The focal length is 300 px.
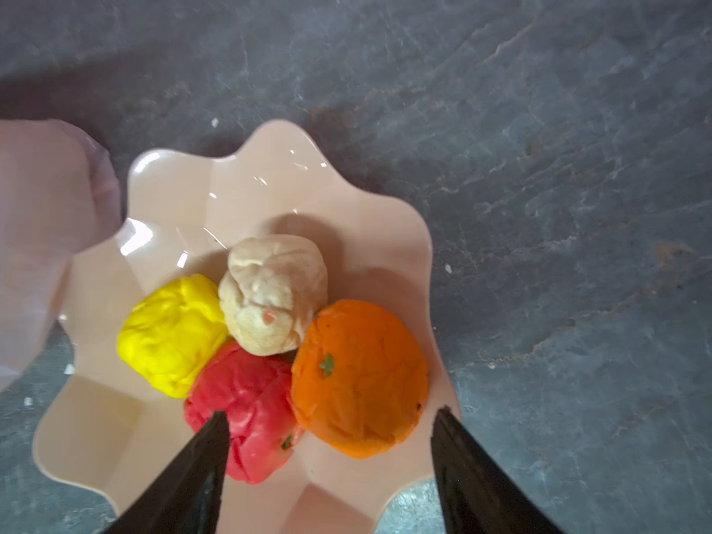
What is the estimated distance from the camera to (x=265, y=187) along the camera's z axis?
19.6 centimetres

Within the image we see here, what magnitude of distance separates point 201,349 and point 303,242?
0.084 m

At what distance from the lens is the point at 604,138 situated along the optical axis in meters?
0.222

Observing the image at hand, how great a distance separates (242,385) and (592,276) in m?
0.224

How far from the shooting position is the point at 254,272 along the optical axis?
15.2 cm

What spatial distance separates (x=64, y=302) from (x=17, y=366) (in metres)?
0.041

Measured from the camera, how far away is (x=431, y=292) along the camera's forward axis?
0.719ft

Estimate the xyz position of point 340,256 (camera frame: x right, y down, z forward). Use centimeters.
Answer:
(-1.2, -0.7, 19.8)

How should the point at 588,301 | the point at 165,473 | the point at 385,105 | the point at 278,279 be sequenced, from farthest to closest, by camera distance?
the point at 385,105 → the point at 588,301 → the point at 278,279 → the point at 165,473

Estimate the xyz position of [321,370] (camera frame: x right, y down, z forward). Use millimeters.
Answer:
(-17, 44, 139)

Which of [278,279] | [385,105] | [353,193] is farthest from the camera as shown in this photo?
[385,105]

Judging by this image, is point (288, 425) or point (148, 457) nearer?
point (288, 425)

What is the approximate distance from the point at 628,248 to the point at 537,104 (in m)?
0.110

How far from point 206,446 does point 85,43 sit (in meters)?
0.432

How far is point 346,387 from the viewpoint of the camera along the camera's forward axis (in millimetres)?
132

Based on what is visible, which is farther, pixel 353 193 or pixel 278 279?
pixel 353 193

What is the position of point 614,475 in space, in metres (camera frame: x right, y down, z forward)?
(0.148, 0.113, 0.194)

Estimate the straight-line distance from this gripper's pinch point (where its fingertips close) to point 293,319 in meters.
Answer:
0.059

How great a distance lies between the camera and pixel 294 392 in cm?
14.3

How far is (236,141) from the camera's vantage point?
25.4cm

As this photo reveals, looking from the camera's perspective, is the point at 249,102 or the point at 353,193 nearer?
the point at 353,193

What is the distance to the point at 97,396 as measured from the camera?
185 mm

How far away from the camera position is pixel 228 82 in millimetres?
264

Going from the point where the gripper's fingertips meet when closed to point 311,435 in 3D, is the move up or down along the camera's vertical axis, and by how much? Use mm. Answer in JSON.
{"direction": "down", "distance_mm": 52}

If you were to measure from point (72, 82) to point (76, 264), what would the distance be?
24.1cm

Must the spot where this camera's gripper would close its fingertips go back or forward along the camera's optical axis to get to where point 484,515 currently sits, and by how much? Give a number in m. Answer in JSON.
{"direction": "back", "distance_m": 0.025}

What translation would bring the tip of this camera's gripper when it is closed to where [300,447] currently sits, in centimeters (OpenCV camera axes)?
(-2.6, 5.9, 9.7)
